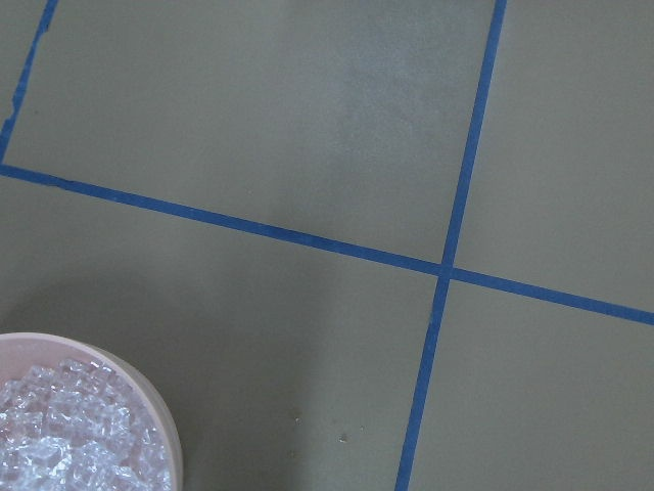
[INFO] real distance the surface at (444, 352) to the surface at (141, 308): 10.1 inches
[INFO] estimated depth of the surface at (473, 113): 16.6 inches
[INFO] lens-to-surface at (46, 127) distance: 16.5 inches
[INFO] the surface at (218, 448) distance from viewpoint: 15.0 inches
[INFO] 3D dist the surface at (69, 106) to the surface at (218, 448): 12.7 inches
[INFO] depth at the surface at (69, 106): 16.6 inches
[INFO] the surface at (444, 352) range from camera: 15.4 inches
